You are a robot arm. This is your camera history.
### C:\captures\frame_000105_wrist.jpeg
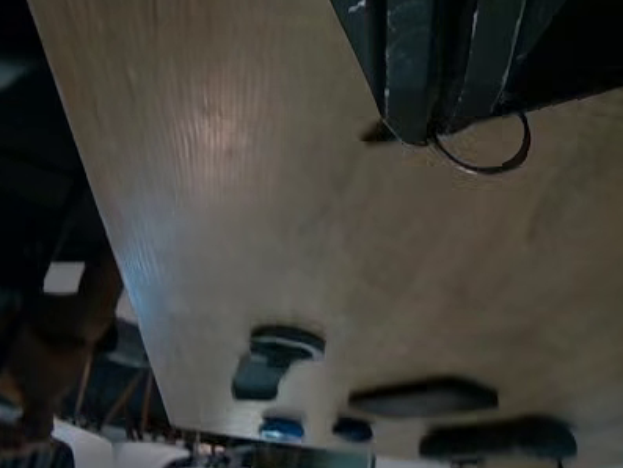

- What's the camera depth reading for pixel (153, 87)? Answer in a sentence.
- It's 26.7 centimeters away.
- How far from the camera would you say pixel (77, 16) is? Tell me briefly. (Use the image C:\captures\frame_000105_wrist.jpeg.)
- Around 23.5 centimeters.
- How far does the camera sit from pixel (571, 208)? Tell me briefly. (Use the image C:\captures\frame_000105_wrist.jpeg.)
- Somewhere near 30.6 centimeters.
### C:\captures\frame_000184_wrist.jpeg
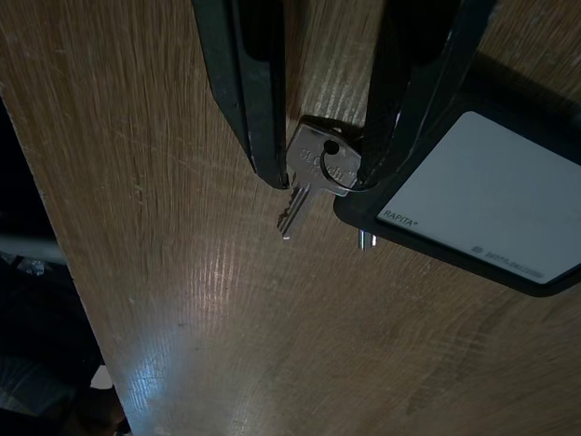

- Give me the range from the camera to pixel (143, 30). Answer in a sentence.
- The camera is 11.0 centimeters from pixel (143, 30).
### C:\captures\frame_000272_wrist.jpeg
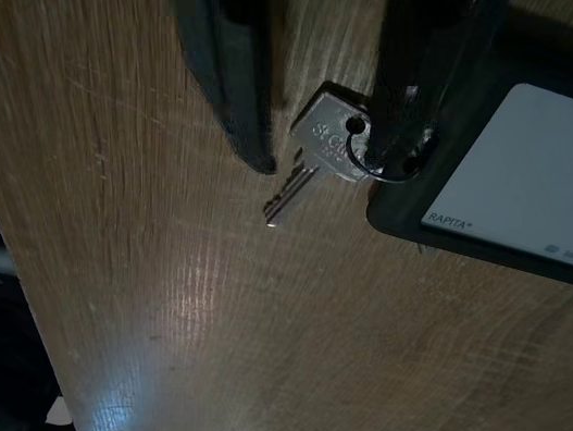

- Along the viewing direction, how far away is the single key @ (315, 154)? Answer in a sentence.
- It's 12.9 centimeters away.
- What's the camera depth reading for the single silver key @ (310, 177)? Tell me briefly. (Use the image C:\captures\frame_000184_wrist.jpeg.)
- About 13.3 centimeters.
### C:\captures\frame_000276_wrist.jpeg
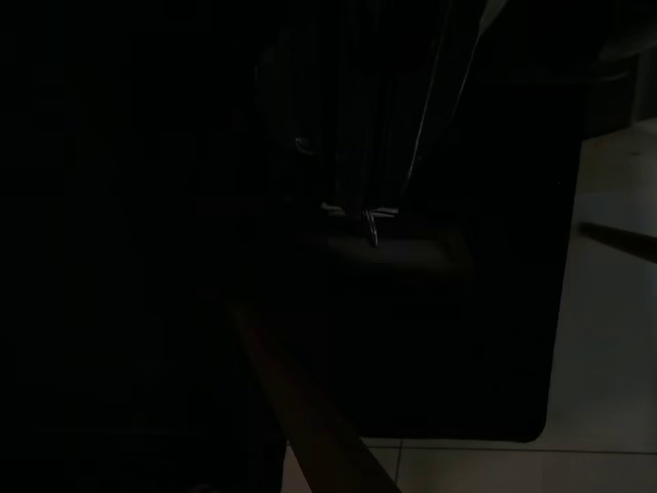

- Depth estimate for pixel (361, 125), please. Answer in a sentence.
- I'd estimate 7.8 centimeters.
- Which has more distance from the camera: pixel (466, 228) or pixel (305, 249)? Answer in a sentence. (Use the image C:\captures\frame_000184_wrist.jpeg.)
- The farther one is pixel (305, 249).
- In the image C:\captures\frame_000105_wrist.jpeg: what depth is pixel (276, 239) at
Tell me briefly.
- Depth: 38.9 centimeters.
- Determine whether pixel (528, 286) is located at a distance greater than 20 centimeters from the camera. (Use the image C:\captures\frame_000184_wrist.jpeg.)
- no
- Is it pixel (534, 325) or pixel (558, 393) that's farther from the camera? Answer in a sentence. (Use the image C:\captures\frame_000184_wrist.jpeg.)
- I think pixel (558, 393).
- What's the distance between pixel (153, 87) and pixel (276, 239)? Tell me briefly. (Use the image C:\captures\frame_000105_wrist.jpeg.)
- Roughly 14.5 centimeters.
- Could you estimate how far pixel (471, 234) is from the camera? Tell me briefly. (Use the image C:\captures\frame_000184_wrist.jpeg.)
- About 13.8 centimeters from the camera.
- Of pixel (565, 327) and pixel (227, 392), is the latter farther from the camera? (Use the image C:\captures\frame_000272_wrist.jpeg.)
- yes
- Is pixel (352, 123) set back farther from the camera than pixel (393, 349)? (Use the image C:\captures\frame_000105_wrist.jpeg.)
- no
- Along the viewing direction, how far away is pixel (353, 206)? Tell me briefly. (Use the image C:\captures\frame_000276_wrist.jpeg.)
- Looks like 10.0 centimeters.
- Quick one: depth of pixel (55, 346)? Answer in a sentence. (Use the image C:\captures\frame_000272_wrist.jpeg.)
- It's roughly 23.9 centimeters from the lens.
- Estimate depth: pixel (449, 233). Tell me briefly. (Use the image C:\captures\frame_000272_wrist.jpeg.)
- Roughly 13.5 centimeters from the viewpoint.
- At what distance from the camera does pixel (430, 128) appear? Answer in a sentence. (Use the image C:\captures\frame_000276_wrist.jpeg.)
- I'd estimate 8.1 centimeters.
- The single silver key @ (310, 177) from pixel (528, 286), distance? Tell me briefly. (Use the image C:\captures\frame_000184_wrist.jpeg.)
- Approximately 10.4 centimeters.
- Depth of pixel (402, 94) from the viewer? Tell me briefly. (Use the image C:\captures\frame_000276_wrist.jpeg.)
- Estimated at 7.2 centimeters.
